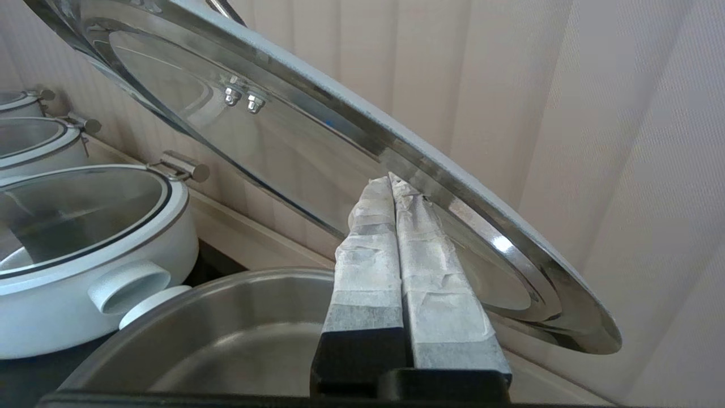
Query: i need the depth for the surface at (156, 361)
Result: I'd say 35 centimeters.
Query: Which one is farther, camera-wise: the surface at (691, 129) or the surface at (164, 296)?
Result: The surface at (164, 296), it's more distant.
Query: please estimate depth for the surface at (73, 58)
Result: 86 centimeters.
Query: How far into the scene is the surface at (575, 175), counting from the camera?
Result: It's 31 centimeters away.
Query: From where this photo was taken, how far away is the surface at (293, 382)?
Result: About 39 centimeters from the camera.
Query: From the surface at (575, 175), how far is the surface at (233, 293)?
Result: It comes to 36 centimeters.
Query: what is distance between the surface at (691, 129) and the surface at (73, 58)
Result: It comes to 115 centimeters.
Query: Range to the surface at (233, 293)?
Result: Around 40 centimeters.
